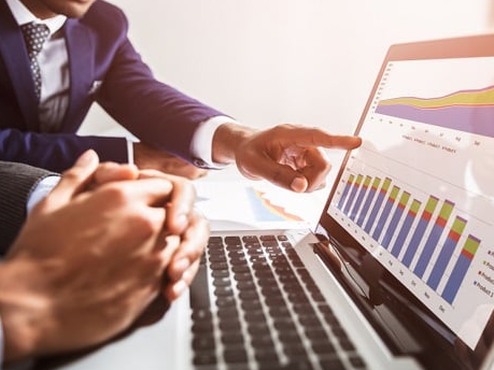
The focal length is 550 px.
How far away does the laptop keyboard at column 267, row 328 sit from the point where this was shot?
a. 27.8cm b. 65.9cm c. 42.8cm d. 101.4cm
c.
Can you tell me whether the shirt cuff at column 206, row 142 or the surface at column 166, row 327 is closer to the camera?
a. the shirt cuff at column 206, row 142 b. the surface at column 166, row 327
b.
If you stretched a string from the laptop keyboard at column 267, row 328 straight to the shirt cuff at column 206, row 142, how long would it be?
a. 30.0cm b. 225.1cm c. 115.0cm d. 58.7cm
d.
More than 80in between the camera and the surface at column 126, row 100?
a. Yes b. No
b.
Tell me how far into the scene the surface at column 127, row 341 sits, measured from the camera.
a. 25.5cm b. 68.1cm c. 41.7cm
c.
